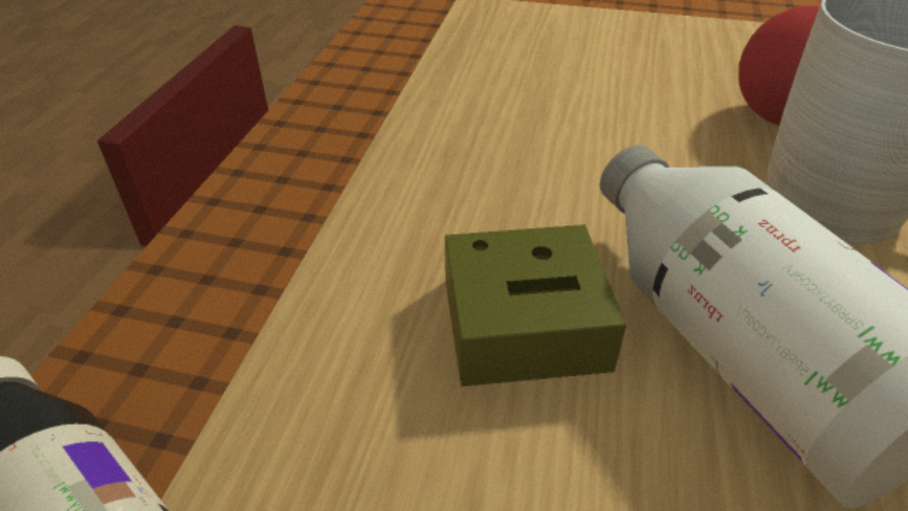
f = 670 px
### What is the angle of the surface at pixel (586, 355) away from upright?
Around 0°.

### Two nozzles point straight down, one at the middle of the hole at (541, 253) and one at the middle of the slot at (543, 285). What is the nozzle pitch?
Around 2.0 centimeters.

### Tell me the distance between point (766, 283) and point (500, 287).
Around 9.7 centimeters.

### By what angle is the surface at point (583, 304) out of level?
Around 0°.

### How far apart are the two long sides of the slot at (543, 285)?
Around 0.8 centimeters.

